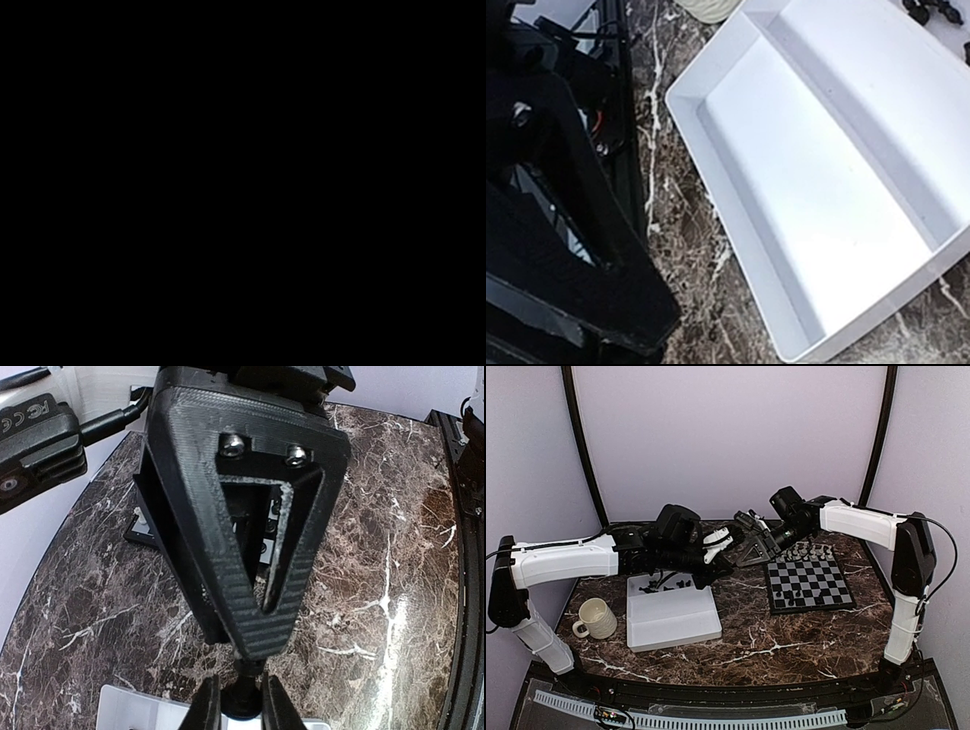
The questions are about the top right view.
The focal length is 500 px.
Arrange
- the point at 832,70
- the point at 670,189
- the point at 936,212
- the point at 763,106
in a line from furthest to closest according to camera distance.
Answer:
the point at 670,189, the point at 763,106, the point at 832,70, the point at 936,212

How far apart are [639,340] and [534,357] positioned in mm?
25

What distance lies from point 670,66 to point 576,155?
408 millimetres

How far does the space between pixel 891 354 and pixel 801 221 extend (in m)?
0.11

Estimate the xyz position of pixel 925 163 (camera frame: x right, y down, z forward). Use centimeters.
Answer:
(12.0, -1.1, 28.8)

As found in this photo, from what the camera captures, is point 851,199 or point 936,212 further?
point 851,199

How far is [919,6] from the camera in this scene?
0.31m

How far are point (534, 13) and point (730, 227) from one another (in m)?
0.56

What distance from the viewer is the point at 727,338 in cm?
35.2

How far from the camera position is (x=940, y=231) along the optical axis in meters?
0.27

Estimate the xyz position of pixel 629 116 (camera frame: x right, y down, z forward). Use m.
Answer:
(-0.108, -0.072, 0.538)

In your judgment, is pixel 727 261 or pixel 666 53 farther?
pixel 666 53

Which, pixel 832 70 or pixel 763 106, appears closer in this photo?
pixel 832 70

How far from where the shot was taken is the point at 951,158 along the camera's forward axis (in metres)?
0.28

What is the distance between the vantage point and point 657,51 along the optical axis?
540mm

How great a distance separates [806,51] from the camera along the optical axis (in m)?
0.38

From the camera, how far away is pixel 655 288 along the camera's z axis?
0.346ft

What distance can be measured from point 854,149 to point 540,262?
0.872 feet

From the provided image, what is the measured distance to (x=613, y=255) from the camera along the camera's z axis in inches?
4.26

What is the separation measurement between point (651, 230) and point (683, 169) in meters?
0.06

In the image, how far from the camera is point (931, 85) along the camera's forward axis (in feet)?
0.97

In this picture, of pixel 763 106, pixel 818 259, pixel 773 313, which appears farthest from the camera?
pixel 763 106

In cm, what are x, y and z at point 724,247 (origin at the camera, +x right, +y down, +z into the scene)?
(-0.2, 5.0, 38.4)
